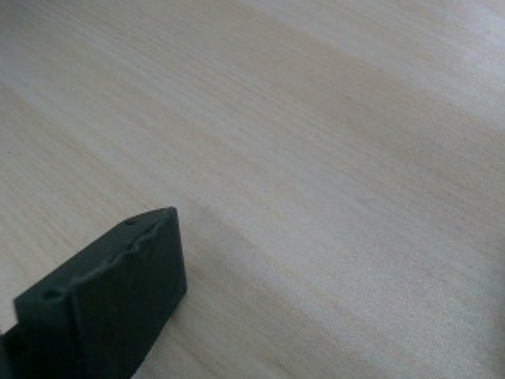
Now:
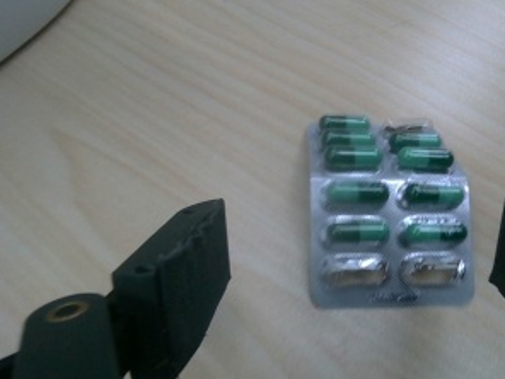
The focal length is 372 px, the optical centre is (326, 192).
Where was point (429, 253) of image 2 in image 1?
out of view
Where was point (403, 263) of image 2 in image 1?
out of view
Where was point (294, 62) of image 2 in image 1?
out of view
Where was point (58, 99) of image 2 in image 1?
out of view
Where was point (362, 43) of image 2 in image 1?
out of view
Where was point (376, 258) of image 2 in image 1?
out of view
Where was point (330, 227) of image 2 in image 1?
out of view
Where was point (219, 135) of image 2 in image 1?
out of view
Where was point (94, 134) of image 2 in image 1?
out of view
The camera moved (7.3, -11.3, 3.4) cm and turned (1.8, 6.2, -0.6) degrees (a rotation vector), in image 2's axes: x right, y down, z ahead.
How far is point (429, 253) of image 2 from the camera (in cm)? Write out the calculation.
In image 1: out of view, so can't triangulate
Depth ≈ 13.0 cm
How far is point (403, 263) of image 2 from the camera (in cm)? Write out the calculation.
In image 1: out of view, so can't triangulate
Depth ≈ 12.8 cm
